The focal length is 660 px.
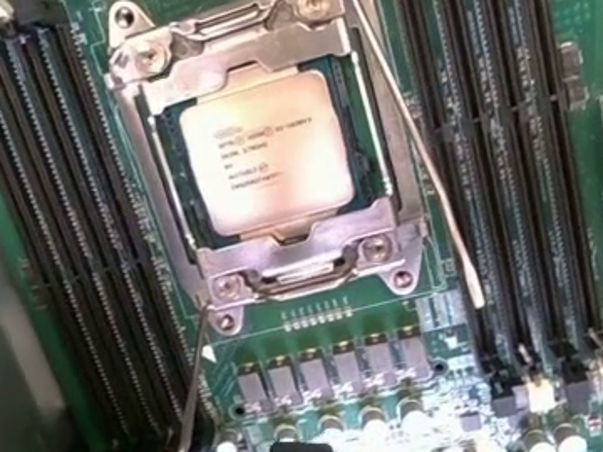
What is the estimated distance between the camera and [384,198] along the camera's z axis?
0.618ft

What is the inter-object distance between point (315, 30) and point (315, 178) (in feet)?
0.129

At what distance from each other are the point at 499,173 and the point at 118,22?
0.381 ft

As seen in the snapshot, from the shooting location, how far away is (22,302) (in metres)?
0.210

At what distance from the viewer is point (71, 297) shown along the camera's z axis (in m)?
0.208

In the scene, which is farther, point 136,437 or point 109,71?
point 136,437

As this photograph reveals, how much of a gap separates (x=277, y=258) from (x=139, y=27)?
0.076 meters

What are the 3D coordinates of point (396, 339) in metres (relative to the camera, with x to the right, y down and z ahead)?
(0.029, 0.036, 0.207)

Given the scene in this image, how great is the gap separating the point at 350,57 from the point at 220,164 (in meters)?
0.046

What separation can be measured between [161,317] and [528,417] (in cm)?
12.2

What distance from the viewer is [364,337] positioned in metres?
0.209

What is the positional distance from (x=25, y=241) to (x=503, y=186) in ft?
0.474

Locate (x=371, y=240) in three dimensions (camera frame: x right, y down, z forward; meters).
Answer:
(0.020, 0.004, 0.193)

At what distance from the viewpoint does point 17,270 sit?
207 mm

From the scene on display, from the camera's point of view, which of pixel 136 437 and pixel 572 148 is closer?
pixel 572 148

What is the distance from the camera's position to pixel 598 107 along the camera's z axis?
190 millimetres

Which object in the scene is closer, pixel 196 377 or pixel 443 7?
pixel 443 7

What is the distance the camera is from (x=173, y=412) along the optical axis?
0.697 ft

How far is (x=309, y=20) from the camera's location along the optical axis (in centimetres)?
18.1

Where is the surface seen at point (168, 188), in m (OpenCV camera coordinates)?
(-0.040, -0.011, 0.197)

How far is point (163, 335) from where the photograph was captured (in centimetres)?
20.7
